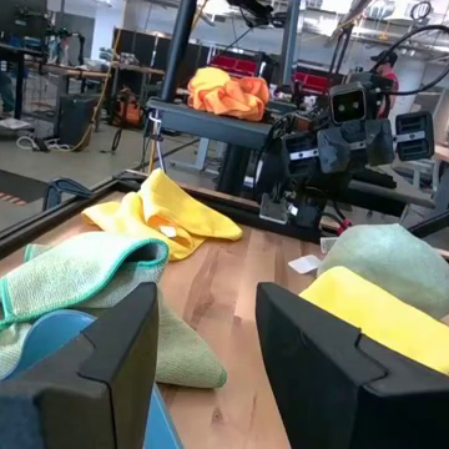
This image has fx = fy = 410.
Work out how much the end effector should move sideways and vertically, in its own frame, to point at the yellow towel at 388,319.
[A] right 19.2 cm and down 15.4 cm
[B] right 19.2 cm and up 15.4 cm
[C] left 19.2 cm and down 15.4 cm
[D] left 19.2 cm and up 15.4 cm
[A]
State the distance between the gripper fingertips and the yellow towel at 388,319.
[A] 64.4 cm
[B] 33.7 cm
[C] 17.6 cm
[B]
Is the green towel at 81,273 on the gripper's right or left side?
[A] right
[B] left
[B]
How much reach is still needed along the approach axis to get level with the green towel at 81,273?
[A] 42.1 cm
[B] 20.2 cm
[B]
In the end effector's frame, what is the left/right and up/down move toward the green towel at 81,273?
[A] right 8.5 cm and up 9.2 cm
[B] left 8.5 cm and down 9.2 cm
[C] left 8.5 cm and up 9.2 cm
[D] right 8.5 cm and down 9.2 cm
[B]
